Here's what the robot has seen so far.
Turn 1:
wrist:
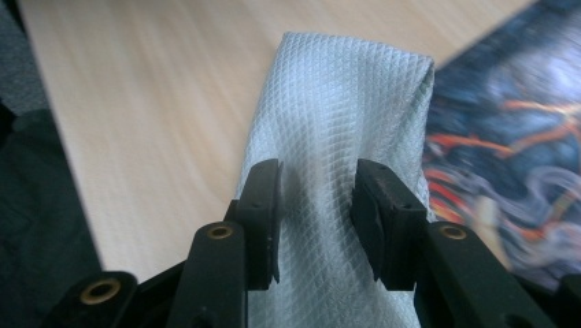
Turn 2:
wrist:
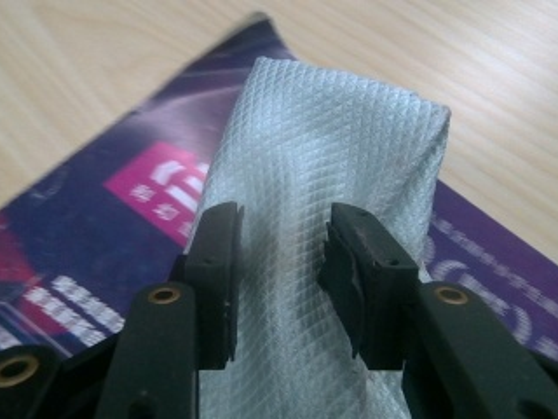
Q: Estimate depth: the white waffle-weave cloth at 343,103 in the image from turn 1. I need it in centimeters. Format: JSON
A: {"answer_cm": 9.8}
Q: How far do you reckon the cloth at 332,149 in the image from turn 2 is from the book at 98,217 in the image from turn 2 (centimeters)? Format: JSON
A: {"answer_cm": 7.5}
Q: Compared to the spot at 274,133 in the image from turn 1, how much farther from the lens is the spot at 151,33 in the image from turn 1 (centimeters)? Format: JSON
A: {"answer_cm": 5.9}
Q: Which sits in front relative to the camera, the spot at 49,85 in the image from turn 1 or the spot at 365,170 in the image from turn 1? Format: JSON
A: {"answer": "spot at 365,170 in the image from turn 1"}
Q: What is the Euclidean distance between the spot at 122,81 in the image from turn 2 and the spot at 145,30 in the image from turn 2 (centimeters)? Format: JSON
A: {"answer_cm": 3.1}
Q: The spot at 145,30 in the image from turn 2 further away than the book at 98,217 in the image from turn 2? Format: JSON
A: {"answer": true}
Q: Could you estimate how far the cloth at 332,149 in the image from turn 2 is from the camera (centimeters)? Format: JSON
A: {"answer_cm": 11.6}
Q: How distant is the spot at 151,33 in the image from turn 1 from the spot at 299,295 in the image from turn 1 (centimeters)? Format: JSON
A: {"answer_cm": 15.1}
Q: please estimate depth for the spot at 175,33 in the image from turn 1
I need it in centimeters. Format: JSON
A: {"answer_cm": 15.8}
